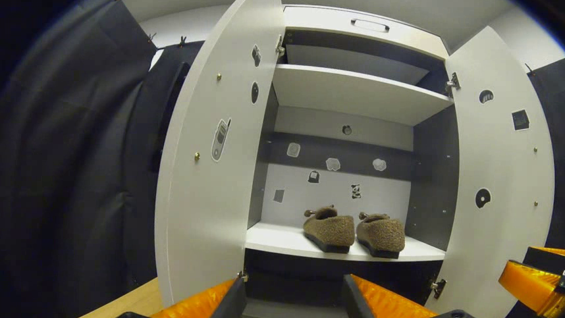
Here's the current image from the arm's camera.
(1) From the camera's point of view, how much farther is the white shoe cabinet @ <348, 91> than pixel <238, 180> (inches)?
Solution: Approximately 9.7 inches.
(2) I want to know how far pixel <443, 80> is from the camera. [inches]
Solution: Approximately 20.4 inches.
(3) Which has the larger distance to the camera, pixel <209, 133> or pixel <375, 126>?
Solution: Pixel <375, 126>.
(4) how far is pixel <141, 197> from pixel <407, 312> in real life
[inches]
Solution: Approximately 49.0 inches.
